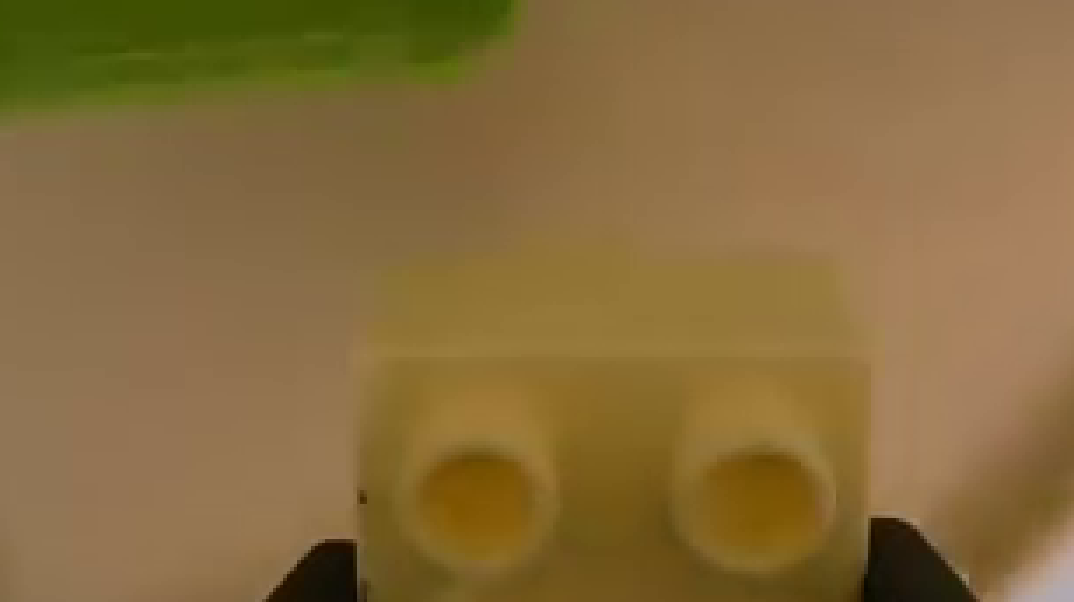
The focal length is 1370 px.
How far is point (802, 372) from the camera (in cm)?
8.8
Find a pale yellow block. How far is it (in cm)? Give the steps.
Position in the image: (613, 432)
Edge pixels: (362, 568), (858, 568)
Size in pixels = 858 - 362 = 496 px
Real size ≈ 3.2 cm
Depth = focal length * real size / size in pixels = 1370 * 3.2 / 496 = 8.8 cm
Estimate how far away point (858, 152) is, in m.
0.155
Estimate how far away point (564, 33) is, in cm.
15.2
